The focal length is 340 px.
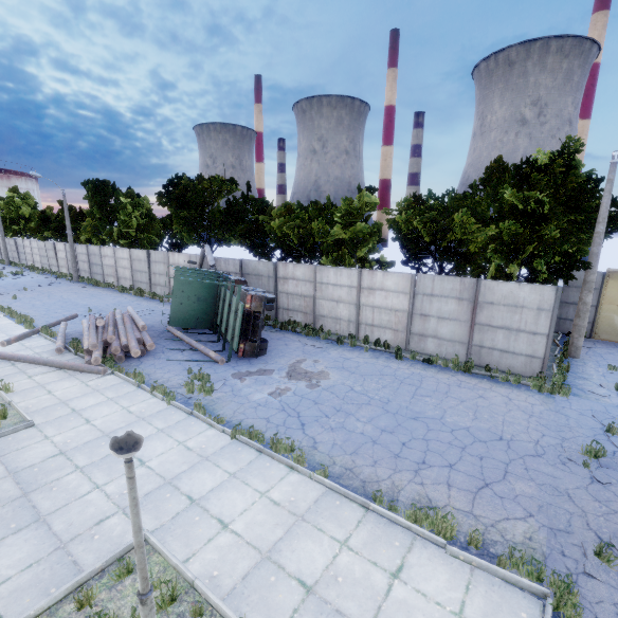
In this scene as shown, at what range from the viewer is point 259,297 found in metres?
14.4

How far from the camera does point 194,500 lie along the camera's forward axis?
7083mm

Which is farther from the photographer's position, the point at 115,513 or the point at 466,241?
the point at 466,241

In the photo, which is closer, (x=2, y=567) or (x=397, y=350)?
(x=2, y=567)

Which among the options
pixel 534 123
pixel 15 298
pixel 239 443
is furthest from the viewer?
pixel 534 123

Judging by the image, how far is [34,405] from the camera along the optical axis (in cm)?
1081

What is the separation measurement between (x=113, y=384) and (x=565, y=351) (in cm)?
1950

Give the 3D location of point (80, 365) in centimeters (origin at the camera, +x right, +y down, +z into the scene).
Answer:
(-881, 222, 1324)

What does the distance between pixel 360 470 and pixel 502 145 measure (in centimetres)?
8826

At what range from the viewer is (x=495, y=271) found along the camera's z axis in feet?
54.2

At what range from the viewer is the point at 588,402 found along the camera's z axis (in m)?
11.4

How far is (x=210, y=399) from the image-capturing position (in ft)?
37.2

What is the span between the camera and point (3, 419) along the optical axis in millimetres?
10018

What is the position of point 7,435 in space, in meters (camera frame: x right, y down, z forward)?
(-8.13, 3.44, 9.26)

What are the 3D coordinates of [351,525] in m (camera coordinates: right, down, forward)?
(0.84, 4.21, 6.48)

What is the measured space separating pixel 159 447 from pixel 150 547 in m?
3.08

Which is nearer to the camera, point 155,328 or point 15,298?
point 155,328

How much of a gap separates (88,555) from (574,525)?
9.07 meters

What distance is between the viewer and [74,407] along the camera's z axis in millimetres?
10716

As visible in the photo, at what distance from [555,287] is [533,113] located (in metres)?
80.9

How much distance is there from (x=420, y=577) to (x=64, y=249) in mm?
46410

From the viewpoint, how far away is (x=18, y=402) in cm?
1100

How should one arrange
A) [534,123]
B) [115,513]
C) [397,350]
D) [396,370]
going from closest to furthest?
1. [115,513]
2. [396,370]
3. [397,350]
4. [534,123]
